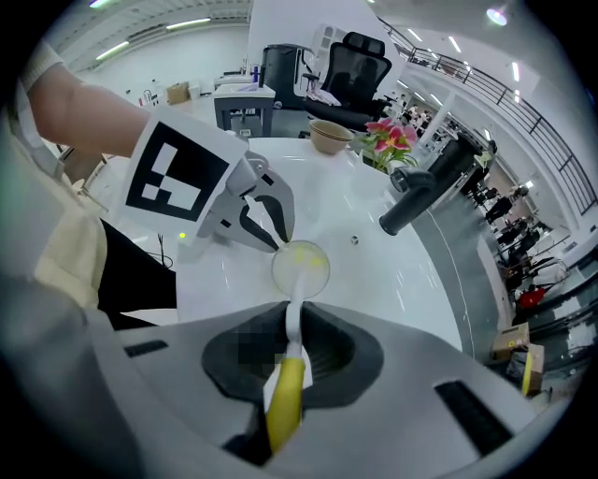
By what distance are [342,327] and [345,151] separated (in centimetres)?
41.9

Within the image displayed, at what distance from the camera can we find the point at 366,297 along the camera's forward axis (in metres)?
0.189

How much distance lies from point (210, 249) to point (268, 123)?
1.115 metres

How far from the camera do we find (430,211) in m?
1.270

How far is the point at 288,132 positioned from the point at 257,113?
0.424 meters

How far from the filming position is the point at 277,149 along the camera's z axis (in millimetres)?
307

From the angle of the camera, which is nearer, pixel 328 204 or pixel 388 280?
pixel 388 280

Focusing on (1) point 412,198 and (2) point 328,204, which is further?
(2) point 328,204

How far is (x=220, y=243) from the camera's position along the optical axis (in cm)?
17.7

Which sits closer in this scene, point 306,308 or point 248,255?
point 306,308

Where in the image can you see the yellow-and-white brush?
(282, 393)

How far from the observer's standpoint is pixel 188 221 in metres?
0.087

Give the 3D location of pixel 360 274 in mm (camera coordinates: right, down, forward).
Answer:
(97, 64, 209)

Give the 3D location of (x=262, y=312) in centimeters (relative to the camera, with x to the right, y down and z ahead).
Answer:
(-2.5, 5.2, 8.5)

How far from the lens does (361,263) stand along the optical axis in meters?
0.219

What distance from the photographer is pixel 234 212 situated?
0.140 m

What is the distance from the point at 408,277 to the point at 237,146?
28.8 centimetres

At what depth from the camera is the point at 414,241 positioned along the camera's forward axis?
23.0 cm
